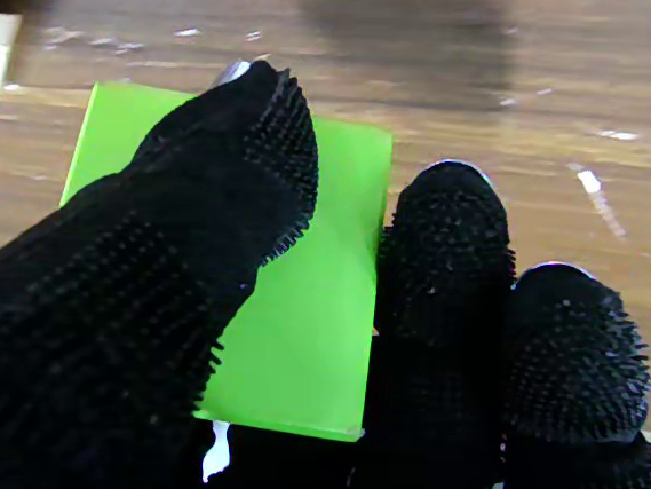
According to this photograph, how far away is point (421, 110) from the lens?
0.138m

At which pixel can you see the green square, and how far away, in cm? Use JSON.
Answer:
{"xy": [303, 304], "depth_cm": 10.8}

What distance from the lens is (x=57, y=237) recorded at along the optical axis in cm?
6.6

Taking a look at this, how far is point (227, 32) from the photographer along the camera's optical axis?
12.7 centimetres

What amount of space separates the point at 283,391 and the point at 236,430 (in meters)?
0.019

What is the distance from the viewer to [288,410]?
0.105m

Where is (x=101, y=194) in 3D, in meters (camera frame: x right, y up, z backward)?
(-0.027, 0.006, -0.074)

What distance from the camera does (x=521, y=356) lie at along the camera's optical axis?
9.8 centimetres

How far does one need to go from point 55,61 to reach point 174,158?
0.284 feet

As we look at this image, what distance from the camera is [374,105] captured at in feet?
0.458

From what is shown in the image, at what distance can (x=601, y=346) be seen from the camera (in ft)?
0.312

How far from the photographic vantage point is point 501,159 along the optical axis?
0.490 feet

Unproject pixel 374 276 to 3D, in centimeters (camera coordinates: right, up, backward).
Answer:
(0.8, -0.6, -11.3)

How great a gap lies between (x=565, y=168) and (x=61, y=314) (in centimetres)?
12.3

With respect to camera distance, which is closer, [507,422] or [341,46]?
[507,422]

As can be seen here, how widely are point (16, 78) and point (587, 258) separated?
165 mm

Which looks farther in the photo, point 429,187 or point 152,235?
point 429,187

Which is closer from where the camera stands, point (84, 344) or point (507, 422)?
point (84, 344)
